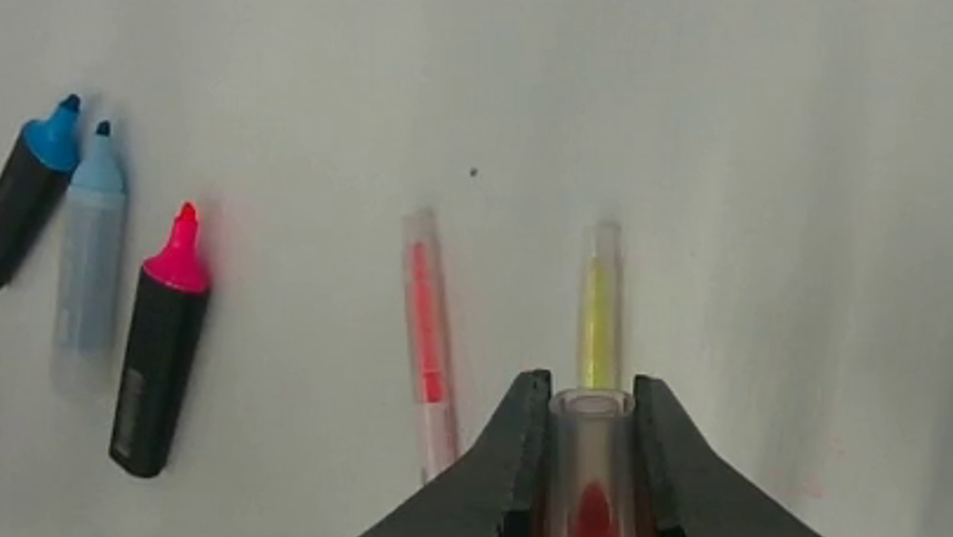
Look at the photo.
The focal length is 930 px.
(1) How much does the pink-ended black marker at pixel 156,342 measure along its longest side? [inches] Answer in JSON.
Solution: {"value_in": 3.9}
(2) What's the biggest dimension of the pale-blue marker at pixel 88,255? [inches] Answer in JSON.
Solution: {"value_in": 4.2}
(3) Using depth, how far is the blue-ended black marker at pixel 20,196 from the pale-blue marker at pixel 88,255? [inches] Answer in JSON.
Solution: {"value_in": 1.9}
